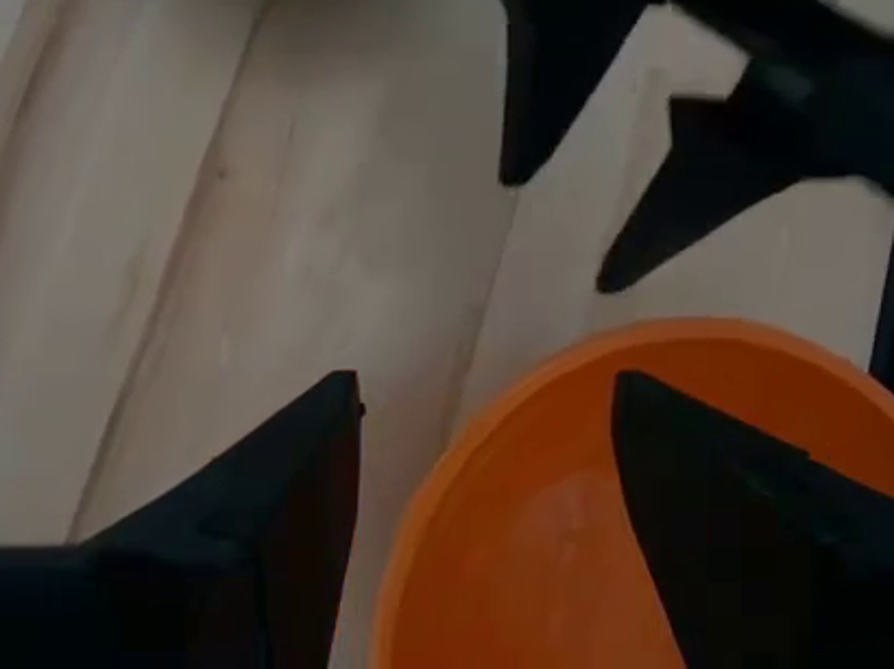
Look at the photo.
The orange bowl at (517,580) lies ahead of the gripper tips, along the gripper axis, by 15 centimetres.
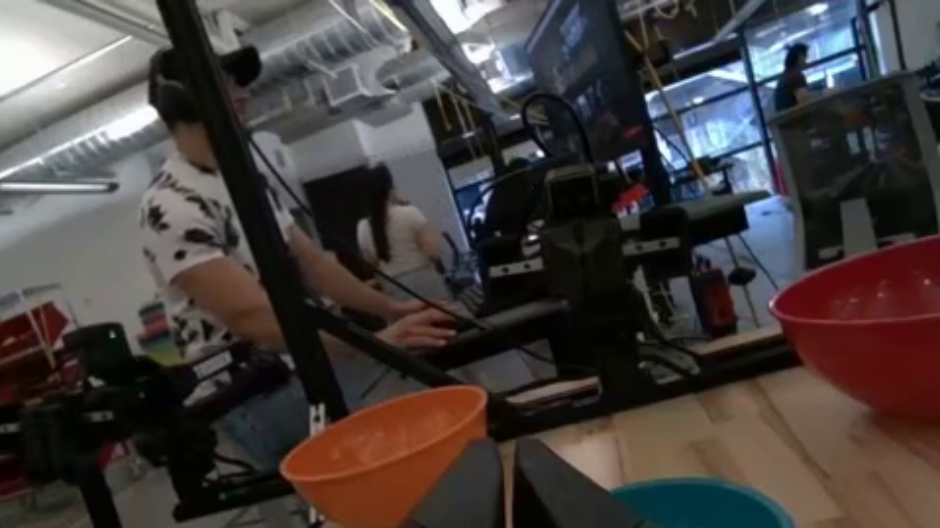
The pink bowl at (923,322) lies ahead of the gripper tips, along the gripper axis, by 31 centimetres.
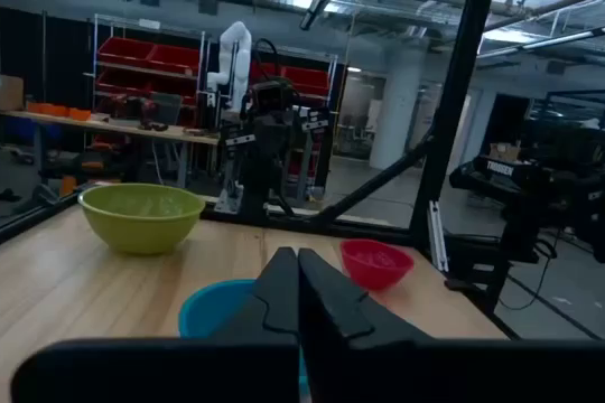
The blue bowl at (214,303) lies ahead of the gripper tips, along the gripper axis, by 21 centimetres.
